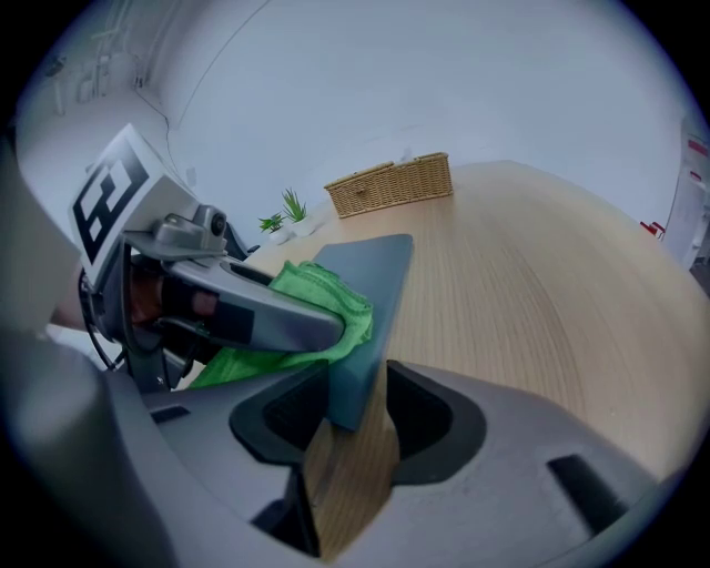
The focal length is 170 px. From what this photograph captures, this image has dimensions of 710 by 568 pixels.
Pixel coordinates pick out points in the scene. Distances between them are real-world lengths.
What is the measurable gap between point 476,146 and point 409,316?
89.4 cm

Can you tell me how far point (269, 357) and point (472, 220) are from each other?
0.999 ft

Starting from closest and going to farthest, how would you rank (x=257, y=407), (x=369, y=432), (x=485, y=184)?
(x=257, y=407), (x=369, y=432), (x=485, y=184)

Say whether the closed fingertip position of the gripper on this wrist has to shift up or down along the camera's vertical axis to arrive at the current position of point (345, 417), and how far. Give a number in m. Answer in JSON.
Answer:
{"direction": "down", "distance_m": 0.033}

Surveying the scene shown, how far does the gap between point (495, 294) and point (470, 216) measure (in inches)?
6.75

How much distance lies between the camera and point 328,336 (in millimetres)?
101

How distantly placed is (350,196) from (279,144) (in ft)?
2.941

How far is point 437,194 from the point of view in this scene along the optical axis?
1.108 feet

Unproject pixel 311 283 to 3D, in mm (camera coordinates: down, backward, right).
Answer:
(3, -114, -33)

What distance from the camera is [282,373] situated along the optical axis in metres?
0.076

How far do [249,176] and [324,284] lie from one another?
4.817ft

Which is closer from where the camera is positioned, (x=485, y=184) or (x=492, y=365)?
(x=492, y=365)

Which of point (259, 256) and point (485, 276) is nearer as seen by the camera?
point (485, 276)

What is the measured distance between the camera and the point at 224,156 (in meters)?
0.958

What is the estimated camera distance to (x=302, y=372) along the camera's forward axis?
0.080 metres

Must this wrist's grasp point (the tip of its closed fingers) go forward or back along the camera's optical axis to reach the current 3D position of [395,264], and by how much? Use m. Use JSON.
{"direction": "forward", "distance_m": 0.080}

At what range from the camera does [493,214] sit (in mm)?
217

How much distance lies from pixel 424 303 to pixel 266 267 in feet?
1.189

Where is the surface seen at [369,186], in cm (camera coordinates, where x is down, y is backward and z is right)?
(-22.6, -37.8, 2.8)

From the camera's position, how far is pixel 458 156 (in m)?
0.604

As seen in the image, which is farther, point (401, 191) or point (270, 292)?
point (401, 191)

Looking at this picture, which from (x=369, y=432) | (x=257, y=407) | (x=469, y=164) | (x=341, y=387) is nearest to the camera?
(x=257, y=407)

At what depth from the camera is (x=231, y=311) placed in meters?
0.065

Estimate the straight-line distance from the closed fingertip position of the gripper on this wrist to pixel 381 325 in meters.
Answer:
0.039

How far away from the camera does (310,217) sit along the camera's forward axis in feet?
1.448

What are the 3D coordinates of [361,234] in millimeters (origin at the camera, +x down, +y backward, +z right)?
(-87, -320, 5)

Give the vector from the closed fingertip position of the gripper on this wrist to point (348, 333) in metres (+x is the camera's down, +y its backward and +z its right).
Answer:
(-0.016, -0.005, 0.000)
